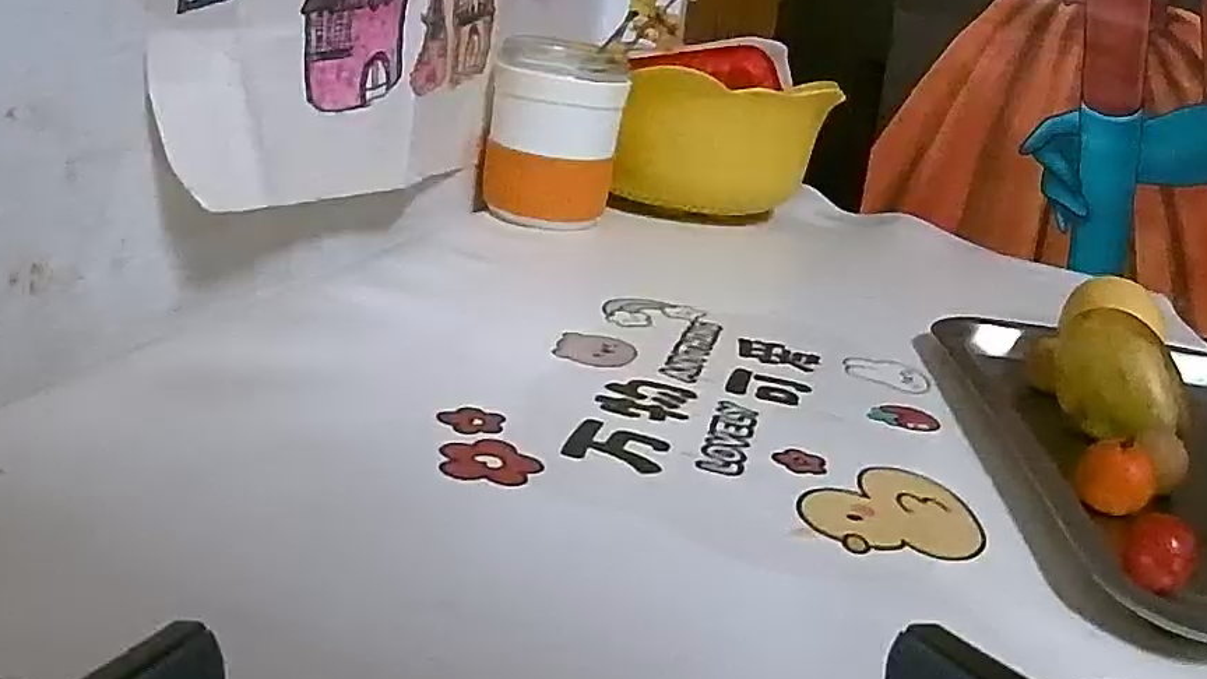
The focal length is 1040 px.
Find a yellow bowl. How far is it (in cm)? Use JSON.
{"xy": [703, 145], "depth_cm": 65.4}
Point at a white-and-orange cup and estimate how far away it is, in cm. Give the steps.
Position in the image: (556, 95)
Endpoints: (489, 124), (615, 142)
Apparent size = √((615 − 489)² + (142 − 124)²) = 127 px
Actual size ≈ 7.6 cm
Depth = focal length × actual size / apparent size = 1040 × 7.6 / 127 = 62.2 cm
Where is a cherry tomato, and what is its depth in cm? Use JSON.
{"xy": [1161, 544], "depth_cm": 26.8}
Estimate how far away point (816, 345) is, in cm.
47.0
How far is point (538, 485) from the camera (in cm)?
29.7
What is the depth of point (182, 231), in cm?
35.9
